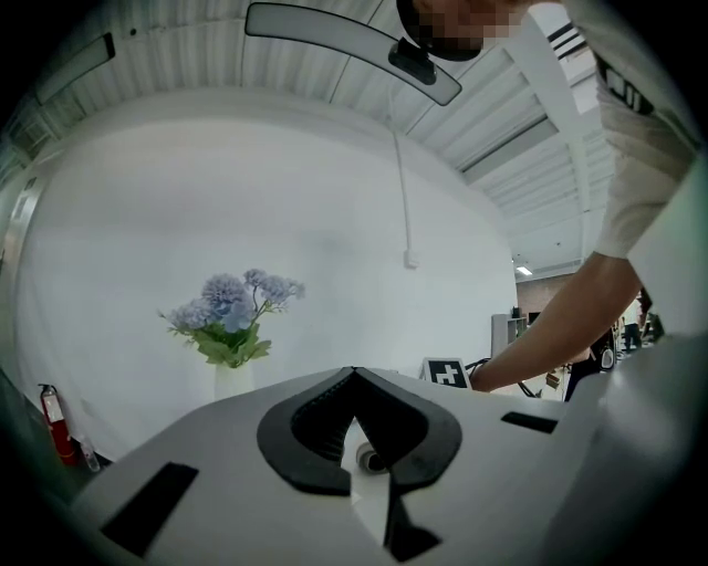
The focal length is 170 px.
So how far away from us is point <344, 146> in this picture? [m] Answer in JSON. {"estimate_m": 0.871}
How far would I have to move to get from point <260, 259> to point <456, 254> in a straight line? [m] Answer in JSON. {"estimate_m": 1.239}
I'd like to know which is nearer the camera: point <260, 259> or point <374, 217>. Answer in JSON. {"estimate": "point <260, 259>"}
Say which is nearer to the lens: point <456, 254> or point <497, 281>. Answer in JSON. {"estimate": "point <456, 254>"}
Less than 2 metres between the lens and point <382, 354>? Answer in JSON. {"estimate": true}
the camera and point <289, 326> more than 0.8 metres apart? Answer in JSON. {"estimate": false}
How much is the distance from point <382, 354> to point <344, 146>? [m] Answer in JSON. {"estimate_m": 1.223}
